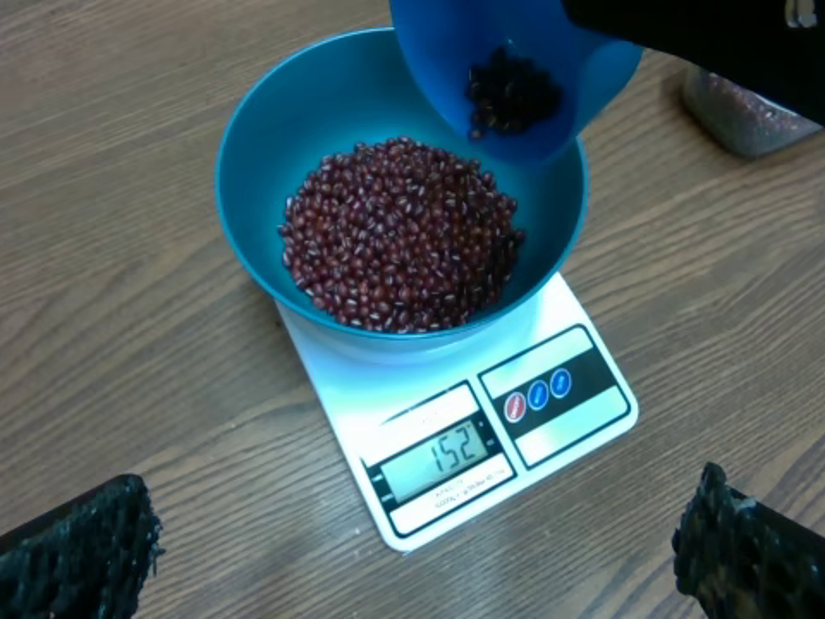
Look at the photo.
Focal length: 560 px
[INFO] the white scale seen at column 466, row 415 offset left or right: right: 20 mm
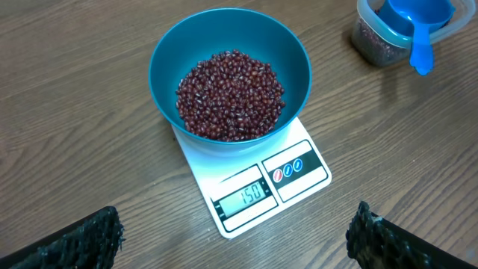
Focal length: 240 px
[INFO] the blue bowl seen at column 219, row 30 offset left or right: left: 25 mm
